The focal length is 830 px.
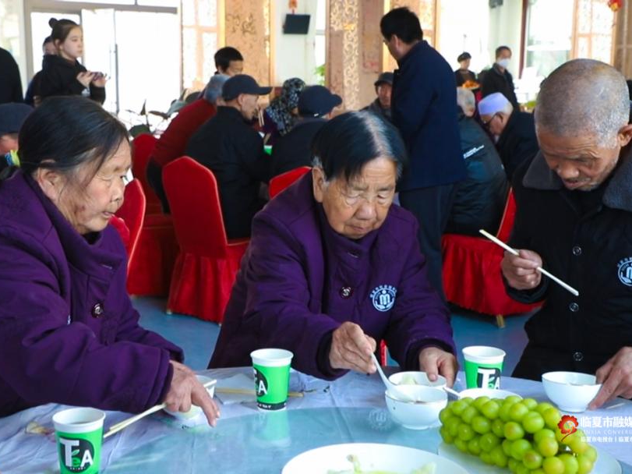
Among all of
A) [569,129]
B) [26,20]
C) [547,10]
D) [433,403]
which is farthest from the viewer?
[547,10]

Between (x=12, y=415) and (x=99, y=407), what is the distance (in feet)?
0.63

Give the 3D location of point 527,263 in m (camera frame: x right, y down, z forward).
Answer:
(0.48, 0.06, 1.90)

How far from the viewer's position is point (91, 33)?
39.6 ft

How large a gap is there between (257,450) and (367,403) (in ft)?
1.02

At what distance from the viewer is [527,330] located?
2.10 m

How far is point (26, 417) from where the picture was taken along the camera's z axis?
1.43 metres

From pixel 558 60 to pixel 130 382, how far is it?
1451cm

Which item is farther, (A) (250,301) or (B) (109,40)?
(B) (109,40)

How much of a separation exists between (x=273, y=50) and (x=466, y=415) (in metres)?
10.8

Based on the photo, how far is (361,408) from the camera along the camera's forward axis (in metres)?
1.54

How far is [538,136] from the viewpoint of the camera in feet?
6.01

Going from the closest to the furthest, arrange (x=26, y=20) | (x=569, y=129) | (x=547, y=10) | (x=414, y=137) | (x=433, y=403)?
(x=433, y=403)
(x=569, y=129)
(x=414, y=137)
(x=26, y=20)
(x=547, y=10)

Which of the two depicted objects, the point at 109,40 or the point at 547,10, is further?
the point at 547,10

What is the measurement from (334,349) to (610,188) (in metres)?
0.72

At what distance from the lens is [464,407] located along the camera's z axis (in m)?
1.26

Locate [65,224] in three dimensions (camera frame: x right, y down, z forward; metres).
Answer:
(-0.46, -0.02, 1.49)

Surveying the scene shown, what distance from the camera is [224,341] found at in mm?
2048

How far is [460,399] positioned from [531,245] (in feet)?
2.81

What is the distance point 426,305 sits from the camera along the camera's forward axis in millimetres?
1983

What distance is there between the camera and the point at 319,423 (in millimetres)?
1455

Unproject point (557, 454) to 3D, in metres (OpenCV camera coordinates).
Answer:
(0.33, 0.30, 1.16)

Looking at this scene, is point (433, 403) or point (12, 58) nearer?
point (433, 403)
